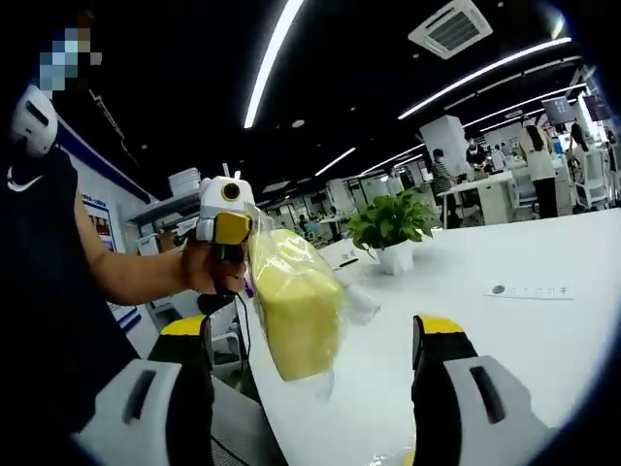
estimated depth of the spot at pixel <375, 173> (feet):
17.6
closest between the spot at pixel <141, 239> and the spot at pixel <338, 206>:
spot at pixel <141, 239>
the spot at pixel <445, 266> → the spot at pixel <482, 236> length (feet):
1.0
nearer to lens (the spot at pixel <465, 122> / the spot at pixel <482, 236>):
spot at pixel <482, 236>
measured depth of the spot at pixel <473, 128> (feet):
13.8
